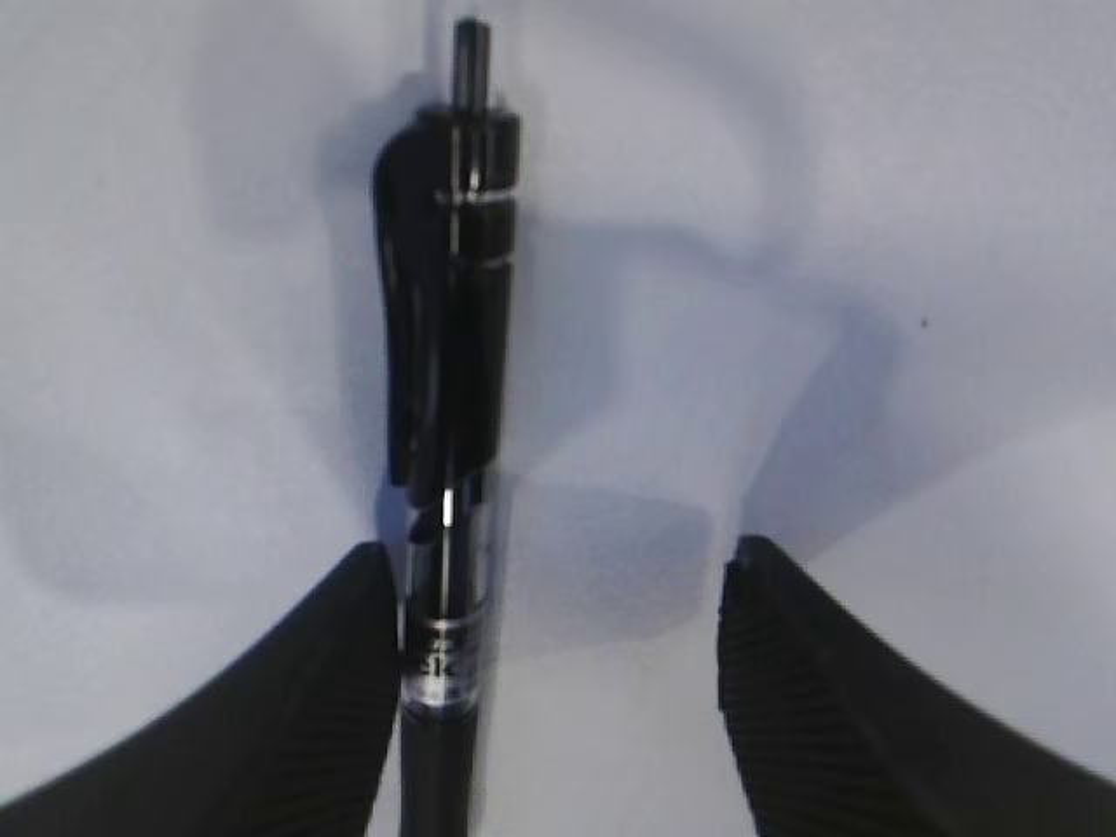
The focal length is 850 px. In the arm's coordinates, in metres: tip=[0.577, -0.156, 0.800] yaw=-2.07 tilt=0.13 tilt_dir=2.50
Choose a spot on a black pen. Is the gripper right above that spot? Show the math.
Black pen: at (443, 182)
Going straight down, the gripper lands at: (552, 554)
Gap right in the image ≈ -0.012 m
Gap up in the image ≈ 0.056 m
Image right, in the arm's axes = (cos(yaw), sin(yaw)) = (cos(-2.07), sin(-2.07)) = (-0.479, -0.878)
Image up, in the arm's axes = (-sin(yaw), cos(yaw)) = (0.878, -0.479)
Move = gap right × image right + gap up × image up = -0.012 × (-0.479, -0.878) + 0.056 × (0.878, -0.479) = (0.055, -0.016) m
Target = tip + move = (0.577, -0.156) + (0.055, -0.016) = (0.632, -0.172) m
Distance to move = √(0.055² + (-0.016)²) = 0.057 m
Lined up (within 0.02 m)? 0.057 ≥ 0.02, so no
